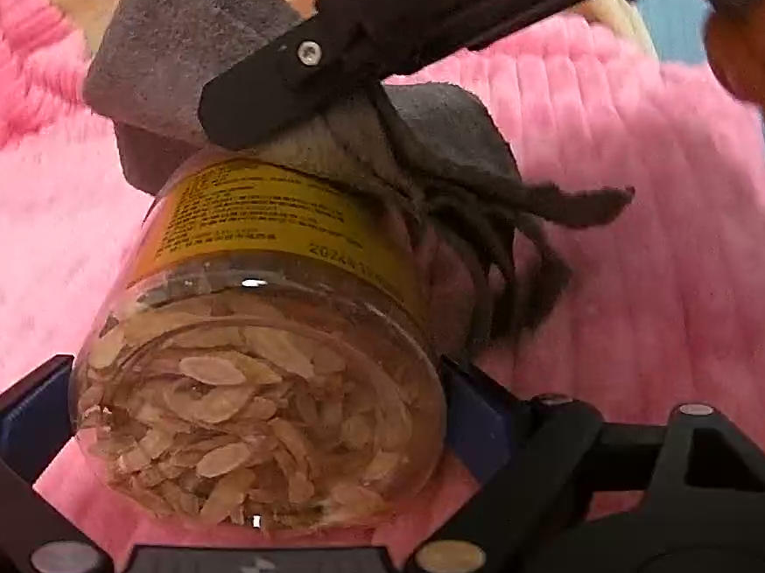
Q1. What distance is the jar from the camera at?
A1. approximately 120 millimetres

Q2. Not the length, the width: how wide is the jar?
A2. approximately 63 millimetres

